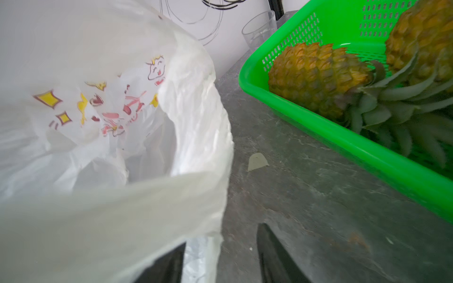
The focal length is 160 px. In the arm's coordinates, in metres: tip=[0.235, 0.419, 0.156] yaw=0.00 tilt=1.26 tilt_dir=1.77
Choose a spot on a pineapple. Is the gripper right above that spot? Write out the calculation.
Pineapple: pixel (320, 77)
Where the gripper would land: (287, 262)
Error right in the picture ~ 0.105 m
Error up in the picture ~ 0.157 m
Picture right, in the arm's axes = (cos(yaw), sin(yaw)) = (cos(0.00), sin(0.00)) = (1.000, 0.000)
Picture up, in the arm's axes = (-sin(yaw), cos(yaw)) = (0.000, 1.000)
Move = error right * picture right + error up * picture up = 0.105 * (1.000, 0.000) + 0.157 * (0.000, 1.000) = (0.105, 0.157) m
Goal = tip + move = (0.235, 0.419) + (0.105, 0.157) = (0.340, 0.576) m
Distance to move = sqrt(0.105**2 + 0.157**2) = 0.189 m
Lined up (within 0.02 m)? 0.189 >= 0.02, so no
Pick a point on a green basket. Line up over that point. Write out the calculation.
Green basket: pixel (356, 25)
Where the gripper would land: (287, 262)
Error right in the picture ~ 0.218 m
Error up in the picture ~ 0.315 m
Picture right, in the arm's axes = (cos(yaw), sin(yaw)) = (cos(0.00), sin(0.00)) = (1.000, 0.000)
Picture up, in the arm's axes = (-sin(yaw), cos(yaw)) = (0.000, 1.000)
Move = error right * picture right + error up * picture up = 0.218 * (1.000, 0.000) + 0.315 * (0.000, 1.000) = (0.218, 0.315) m
Goal = tip + move = (0.235, 0.419) + (0.218, 0.315) = (0.453, 0.734) m
Distance to move = sqrt(0.218**2 + 0.315**2) = 0.383 m
Lined up before the move (within 0.02 m)? 0.383 >= 0.02, so no
